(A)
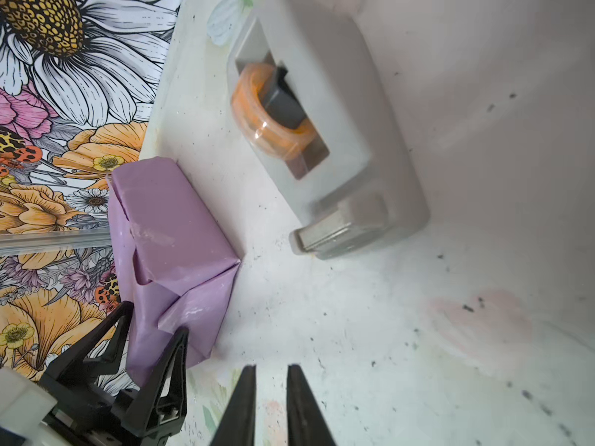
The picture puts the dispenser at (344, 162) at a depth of 10.9 cm.
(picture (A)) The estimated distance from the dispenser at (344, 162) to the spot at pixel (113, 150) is 56.0 cm.
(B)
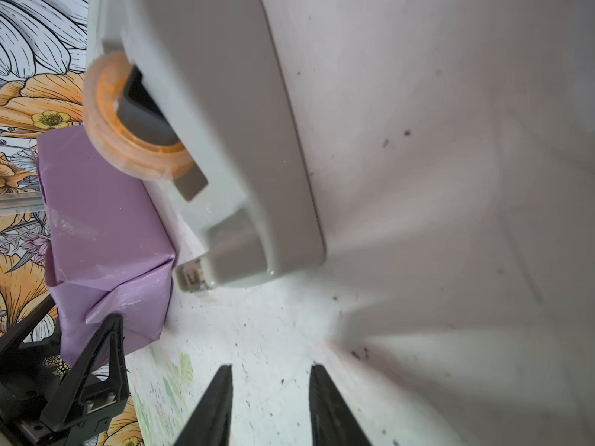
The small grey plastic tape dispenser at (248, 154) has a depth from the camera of 8.1 cm.
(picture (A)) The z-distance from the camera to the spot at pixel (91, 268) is 70.5 cm.
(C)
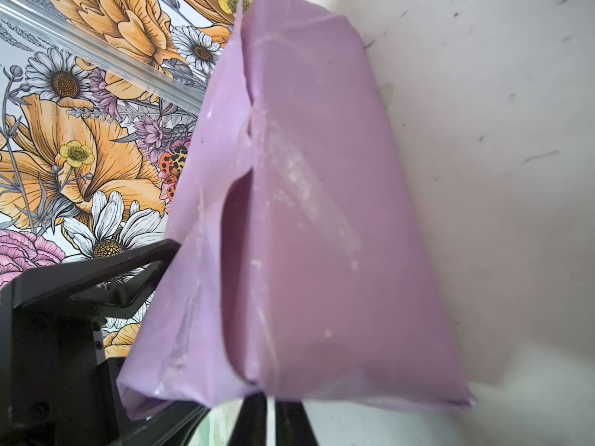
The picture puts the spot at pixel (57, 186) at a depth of 53.4 cm.
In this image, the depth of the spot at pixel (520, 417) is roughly 7.4 cm.
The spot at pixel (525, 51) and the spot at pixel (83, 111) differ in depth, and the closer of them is the spot at pixel (525, 51).
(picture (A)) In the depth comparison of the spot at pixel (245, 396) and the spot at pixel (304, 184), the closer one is the spot at pixel (245, 396).
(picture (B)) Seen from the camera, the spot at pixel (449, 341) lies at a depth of 7.5 cm.
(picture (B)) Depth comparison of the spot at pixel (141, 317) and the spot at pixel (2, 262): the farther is the spot at pixel (2, 262).
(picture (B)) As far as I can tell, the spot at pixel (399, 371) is 8.7 cm from the camera.
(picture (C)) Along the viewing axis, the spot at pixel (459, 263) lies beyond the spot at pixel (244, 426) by 3.5 cm.
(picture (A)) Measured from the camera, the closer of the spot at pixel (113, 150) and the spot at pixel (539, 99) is the spot at pixel (539, 99).
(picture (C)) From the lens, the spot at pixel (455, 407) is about 8.3 cm away.
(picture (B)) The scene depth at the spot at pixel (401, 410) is 8.8 cm.
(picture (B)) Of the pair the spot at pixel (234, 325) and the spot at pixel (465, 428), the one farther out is the spot at pixel (234, 325).
